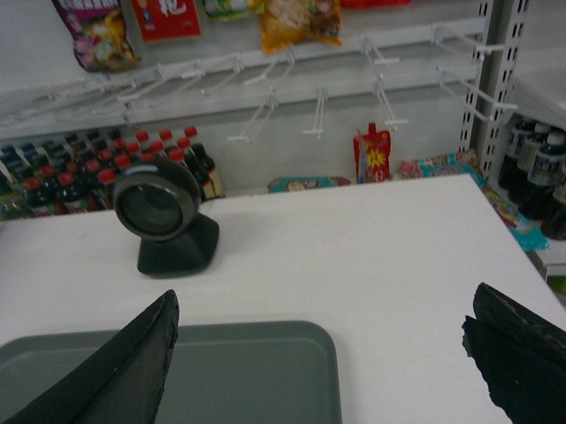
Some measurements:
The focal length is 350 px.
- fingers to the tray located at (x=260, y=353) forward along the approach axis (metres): 0.139
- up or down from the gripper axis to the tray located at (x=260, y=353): down
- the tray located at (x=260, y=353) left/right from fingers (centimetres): left by 3.7
